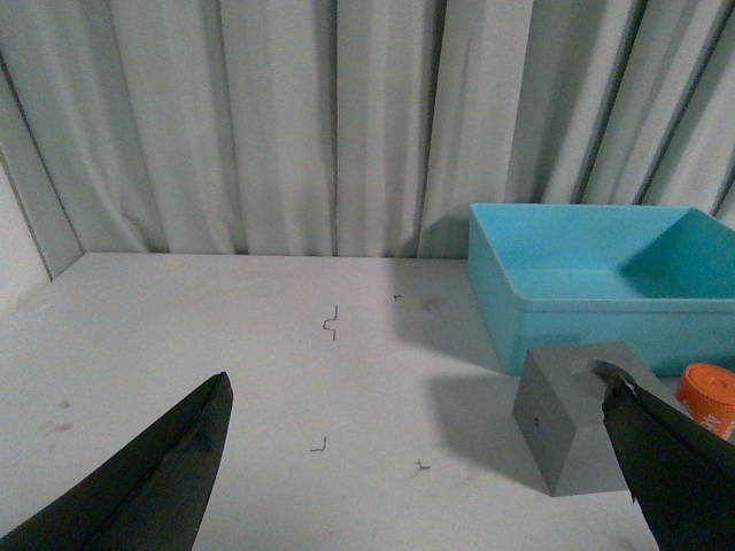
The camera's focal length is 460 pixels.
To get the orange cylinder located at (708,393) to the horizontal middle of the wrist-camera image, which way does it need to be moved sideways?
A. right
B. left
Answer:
B
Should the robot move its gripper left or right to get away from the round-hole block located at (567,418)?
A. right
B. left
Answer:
B
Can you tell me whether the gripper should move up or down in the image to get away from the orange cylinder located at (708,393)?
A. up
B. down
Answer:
A
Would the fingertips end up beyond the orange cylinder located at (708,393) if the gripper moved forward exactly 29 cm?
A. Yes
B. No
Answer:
A
